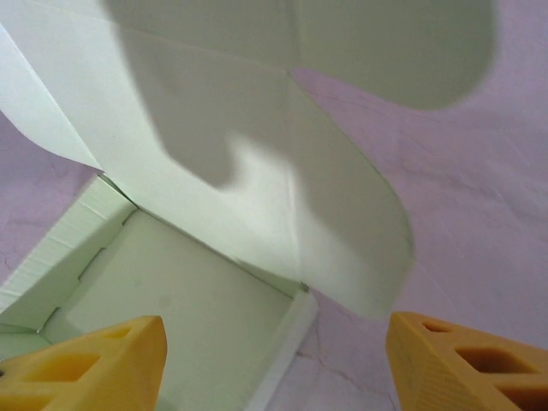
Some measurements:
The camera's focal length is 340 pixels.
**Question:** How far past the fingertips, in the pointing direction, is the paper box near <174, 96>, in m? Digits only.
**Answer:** 0.037

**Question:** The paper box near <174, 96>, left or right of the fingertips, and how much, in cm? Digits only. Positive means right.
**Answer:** -3.0

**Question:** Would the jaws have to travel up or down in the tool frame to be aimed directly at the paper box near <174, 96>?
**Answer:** up

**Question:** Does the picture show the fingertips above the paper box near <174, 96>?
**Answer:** no

